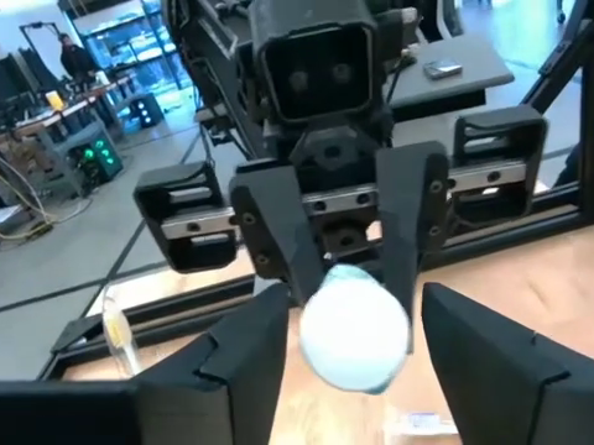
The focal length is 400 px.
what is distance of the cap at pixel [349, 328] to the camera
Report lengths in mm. 82
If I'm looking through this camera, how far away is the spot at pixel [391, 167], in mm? 156
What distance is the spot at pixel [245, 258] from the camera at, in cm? 64.1
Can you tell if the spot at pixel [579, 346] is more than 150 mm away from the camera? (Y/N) Y.
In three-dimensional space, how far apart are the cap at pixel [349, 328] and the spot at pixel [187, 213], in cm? 13.0
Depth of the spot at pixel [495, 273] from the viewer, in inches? 17.8
